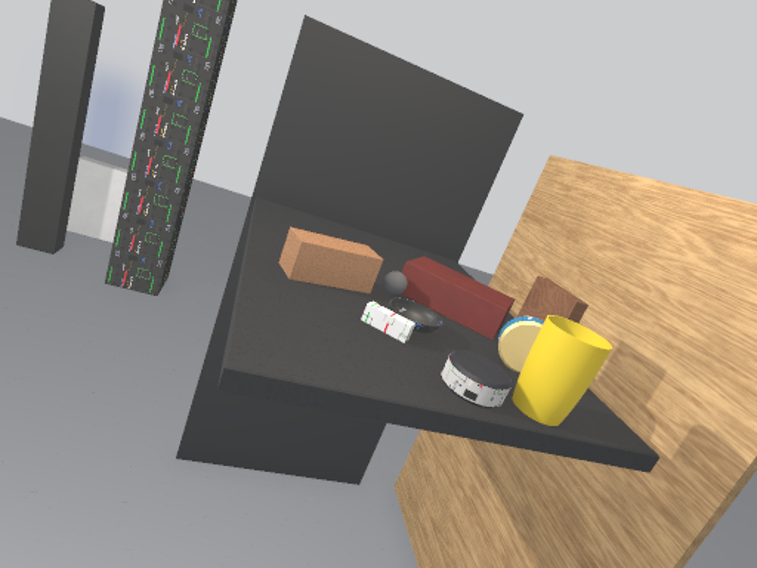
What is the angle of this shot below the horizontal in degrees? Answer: 17°
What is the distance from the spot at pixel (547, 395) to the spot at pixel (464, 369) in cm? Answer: 10.8 centimetres
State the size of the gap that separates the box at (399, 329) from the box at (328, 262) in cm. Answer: 9.7 centimetres
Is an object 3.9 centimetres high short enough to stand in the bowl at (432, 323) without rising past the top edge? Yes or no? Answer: No
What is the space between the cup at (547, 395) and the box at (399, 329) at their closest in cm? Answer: 15.7 centimetres
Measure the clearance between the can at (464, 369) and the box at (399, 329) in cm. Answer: 7.1 centimetres
